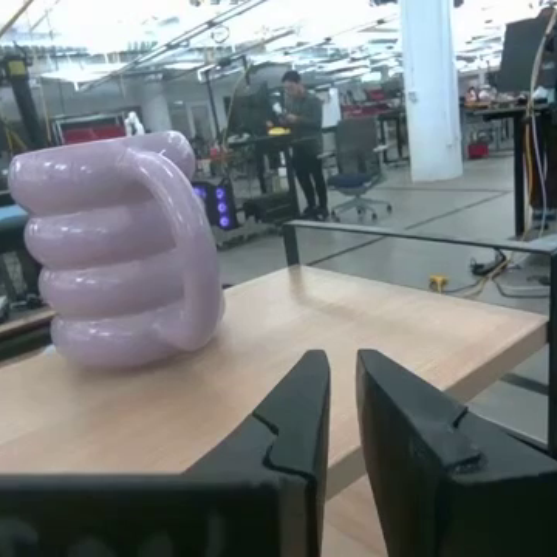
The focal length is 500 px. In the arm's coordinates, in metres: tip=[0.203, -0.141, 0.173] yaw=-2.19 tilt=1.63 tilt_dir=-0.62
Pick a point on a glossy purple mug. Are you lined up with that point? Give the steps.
Glossy purple mug: pixel (121, 242)
Where the gripper would land if lowered vertically: (354, 550)
Offset right in the picture ≈ -0.086 m
Offset up in the picture ≈ 0.116 m
Picture right, in the arm's axes = (cos(yaw), sin(yaw)) = (cos(-2.19), sin(-2.19)) = (-0.580, -0.814)
Picture up, in the arm's axes = (-sin(yaw), cos(yaw)) = (0.814, -0.580)
Move = offset right · picture right + offset up · picture up = -0.086 · (-0.580, -0.814) + 0.116 · (0.814, -0.580) = (0.144, 0.003) m
Goal = tip + move = (0.203, -0.141) + (0.144, 0.003) = (0.347, -0.138) m
Length of the move = √(0.144² + 0.003²) = 0.144 m
Lined up (within 0.02 m)? 0.144 ≥ 0.02, so no
